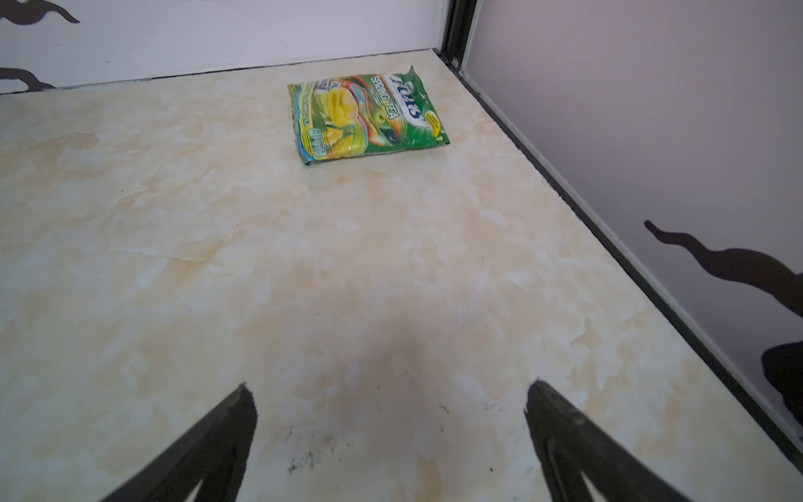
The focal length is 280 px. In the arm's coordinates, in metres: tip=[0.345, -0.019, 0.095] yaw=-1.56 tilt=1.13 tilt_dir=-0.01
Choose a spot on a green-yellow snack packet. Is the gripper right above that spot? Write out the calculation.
Green-yellow snack packet: pixel (367, 115)
Where the gripper would land: (382, 429)
Error right in the picture ≈ -0.016 m
Error up in the picture ≈ 0.248 m
Picture right, in the arm's axes = (cos(yaw), sin(yaw)) = (cos(-1.56), sin(-1.56)) = (0.011, -1.000)
Picture up, in the arm's axes = (-sin(yaw), cos(yaw)) = (1.000, 0.011)
Move = error right × picture right + error up × picture up = -0.016 × (0.011, -1.000) + 0.248 × (1.000, 0.011) = (0.248, 0.019) m
Target = tip + move = (0.345, -0.019) + (0.248, 0.019) = (0.593, 0.000) m
Distance to move = √(0.248² + 0.019²) = 0.249 m
Lined up (within 0.02 m)? 0.249 ≥ 0.02, so no
